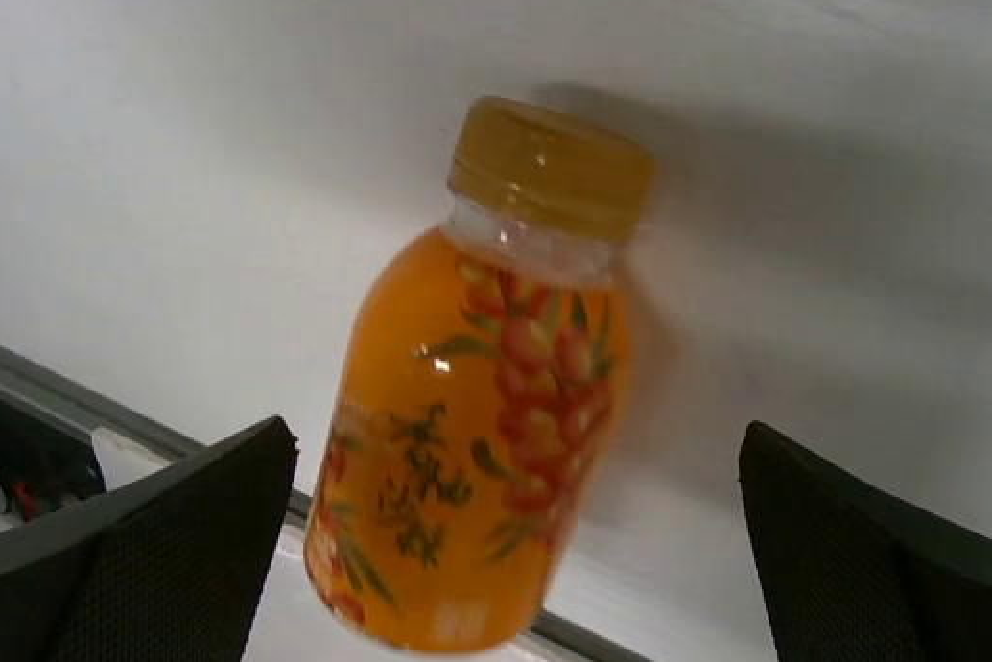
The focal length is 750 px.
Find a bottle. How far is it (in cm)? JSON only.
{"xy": [484, 377], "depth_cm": 14.3}
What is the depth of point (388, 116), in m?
0.189
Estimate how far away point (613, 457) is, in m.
0.208
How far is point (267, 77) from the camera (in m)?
0.201
